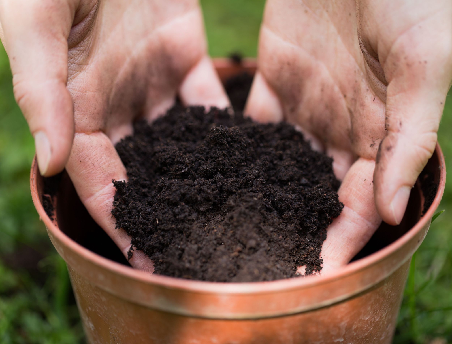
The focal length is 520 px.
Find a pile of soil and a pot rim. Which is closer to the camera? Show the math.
Pile of soil: at (224, 196), depth: about 28.7 cm
Pot rim: at (236, 285), depth: about 21.9 cm
Comparison: 21.9 < 28.7
Closer to the camera: pot rim
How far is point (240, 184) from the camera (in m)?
0.29
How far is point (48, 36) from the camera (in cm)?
25.1
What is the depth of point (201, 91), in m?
0.41
